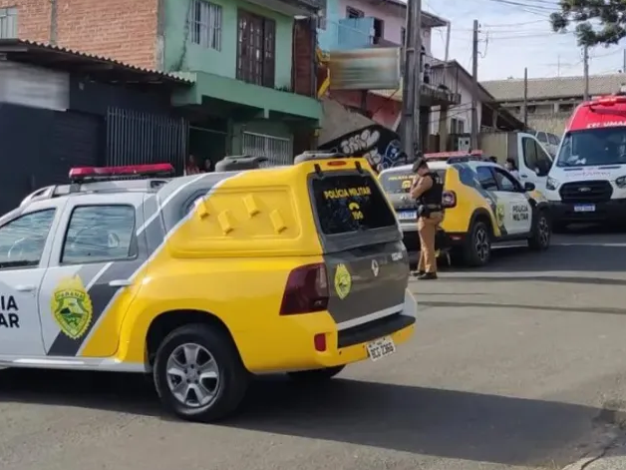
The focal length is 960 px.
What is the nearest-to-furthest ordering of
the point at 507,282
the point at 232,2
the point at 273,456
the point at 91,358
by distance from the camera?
1. the point at 273,456
2. the point at 91,358
3. the point at 507,282
4. the point at 232,2

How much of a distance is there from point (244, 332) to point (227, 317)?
162 mm

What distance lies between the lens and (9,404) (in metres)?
7.66

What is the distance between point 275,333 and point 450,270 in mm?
9464

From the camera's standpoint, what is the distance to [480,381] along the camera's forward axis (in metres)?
8.10

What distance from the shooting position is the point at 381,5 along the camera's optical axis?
125 ft

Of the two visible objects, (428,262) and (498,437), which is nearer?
(498,437)

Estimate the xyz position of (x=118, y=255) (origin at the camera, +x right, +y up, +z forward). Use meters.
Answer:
(-1.46, -0.16, 7.21)

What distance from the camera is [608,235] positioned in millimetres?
20263

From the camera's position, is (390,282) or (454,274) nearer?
(390,282)

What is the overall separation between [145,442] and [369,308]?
6.21 ft

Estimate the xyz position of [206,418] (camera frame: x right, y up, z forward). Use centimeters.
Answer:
(-76, -131, 684)

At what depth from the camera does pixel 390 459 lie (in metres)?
6.05

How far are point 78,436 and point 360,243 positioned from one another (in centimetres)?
244

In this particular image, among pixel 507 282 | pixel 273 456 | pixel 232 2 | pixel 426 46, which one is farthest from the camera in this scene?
pixel 426 46

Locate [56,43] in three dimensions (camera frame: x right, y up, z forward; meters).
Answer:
(-6.26, 4.67, 23.38)

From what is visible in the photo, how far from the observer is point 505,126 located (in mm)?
44409

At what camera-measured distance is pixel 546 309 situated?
11.7m

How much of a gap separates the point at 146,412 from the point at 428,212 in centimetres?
810

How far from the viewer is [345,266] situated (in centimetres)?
682

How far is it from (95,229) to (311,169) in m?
1.77

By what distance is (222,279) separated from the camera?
6683mm

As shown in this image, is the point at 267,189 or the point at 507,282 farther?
the point at 507,282
